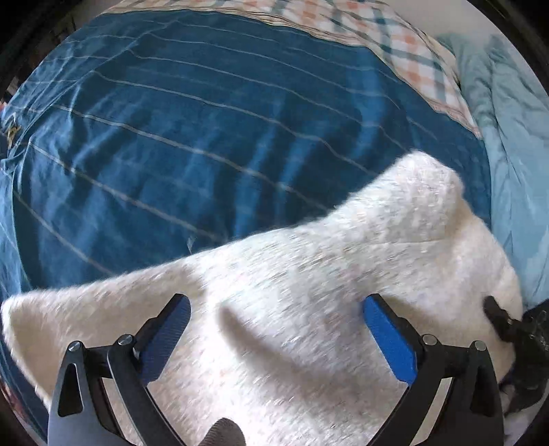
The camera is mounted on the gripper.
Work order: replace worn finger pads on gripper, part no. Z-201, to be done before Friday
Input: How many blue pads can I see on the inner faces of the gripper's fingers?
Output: Two
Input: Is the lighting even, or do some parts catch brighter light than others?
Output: Uneven, with bright patches and shadows
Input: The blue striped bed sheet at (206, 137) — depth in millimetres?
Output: Relative to the camera, the blue striped bed sheet at (206, 137) sits at a depth of 166 millimeters.
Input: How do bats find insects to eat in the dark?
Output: Many bats make high-pitched calls and listen for the echoes that bounce back from insects.
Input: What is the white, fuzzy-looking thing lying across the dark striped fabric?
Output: A white fluffy cloth
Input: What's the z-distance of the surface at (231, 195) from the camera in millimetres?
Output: From where the picture was taken, the surface at (231, 195) is about 158 millimeters away.
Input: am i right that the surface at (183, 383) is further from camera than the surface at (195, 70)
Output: nope
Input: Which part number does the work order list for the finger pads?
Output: Z-201
